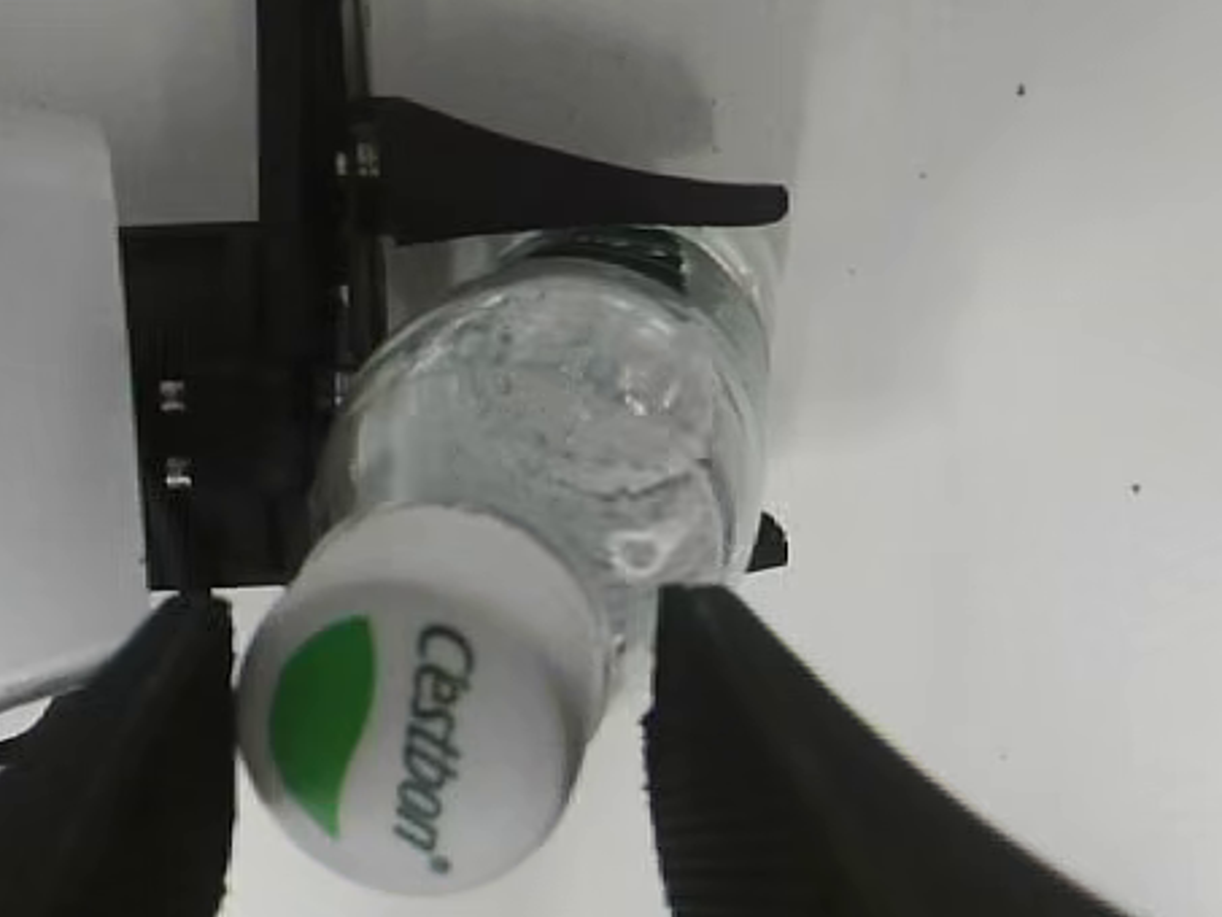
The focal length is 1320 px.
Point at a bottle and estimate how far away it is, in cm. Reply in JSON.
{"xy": [546, 457], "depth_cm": 14.7}
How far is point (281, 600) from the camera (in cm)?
11.4
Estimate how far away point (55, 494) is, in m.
0.153
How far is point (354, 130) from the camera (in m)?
0.222
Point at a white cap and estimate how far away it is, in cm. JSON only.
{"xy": [419, 699], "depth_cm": 10.6}
